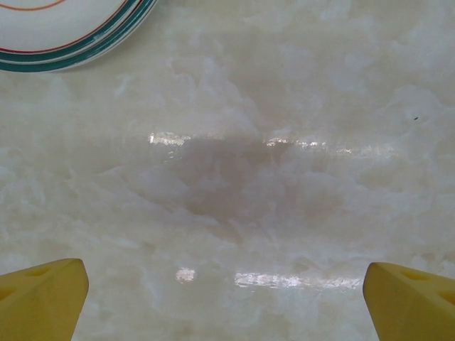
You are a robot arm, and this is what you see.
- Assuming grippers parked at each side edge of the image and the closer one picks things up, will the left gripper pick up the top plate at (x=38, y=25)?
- Yes
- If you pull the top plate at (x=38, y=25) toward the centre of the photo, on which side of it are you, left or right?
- Right
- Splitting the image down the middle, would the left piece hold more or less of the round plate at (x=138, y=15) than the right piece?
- More
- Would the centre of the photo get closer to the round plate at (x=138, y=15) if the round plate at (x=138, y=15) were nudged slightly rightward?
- Yes
